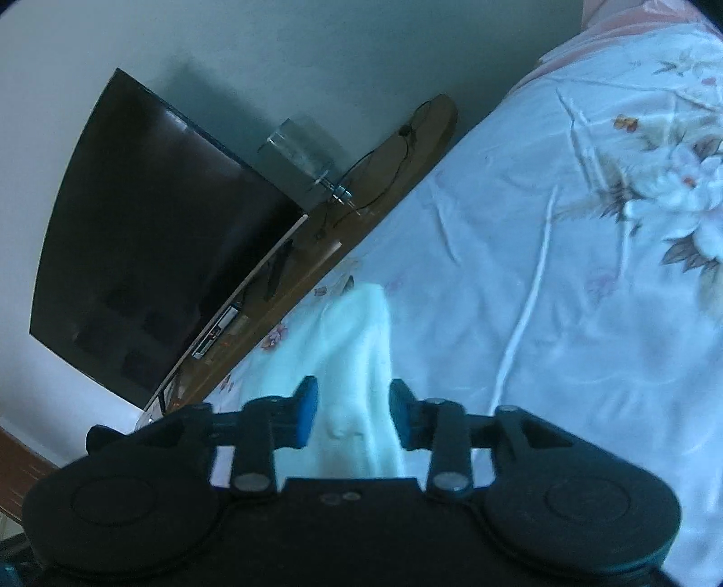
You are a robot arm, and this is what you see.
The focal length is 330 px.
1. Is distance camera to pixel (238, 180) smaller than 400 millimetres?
No
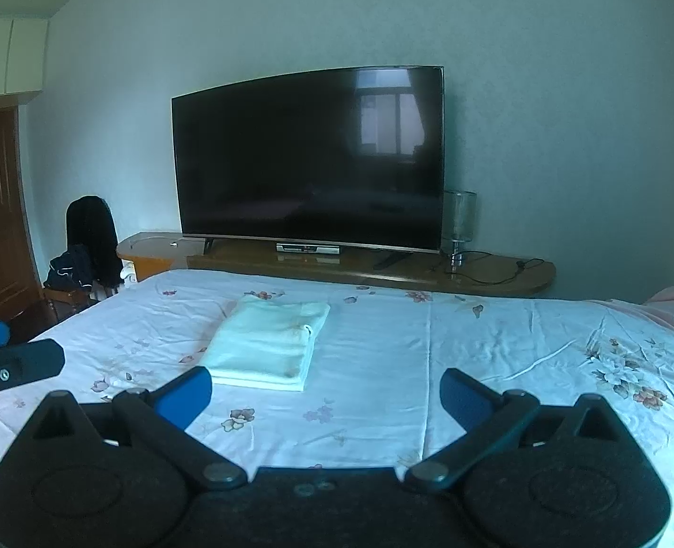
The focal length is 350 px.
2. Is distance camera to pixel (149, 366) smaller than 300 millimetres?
No
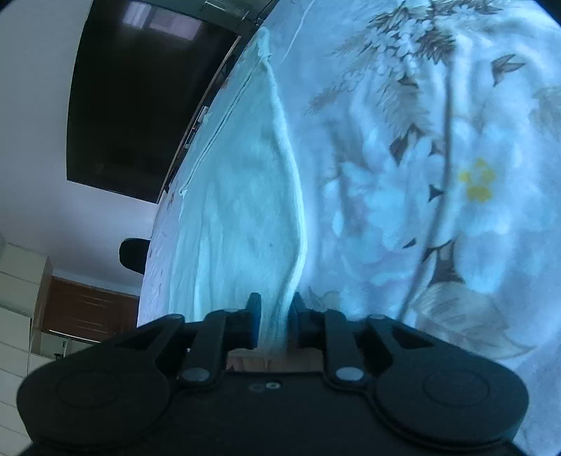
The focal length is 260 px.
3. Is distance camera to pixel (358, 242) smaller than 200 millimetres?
Yes
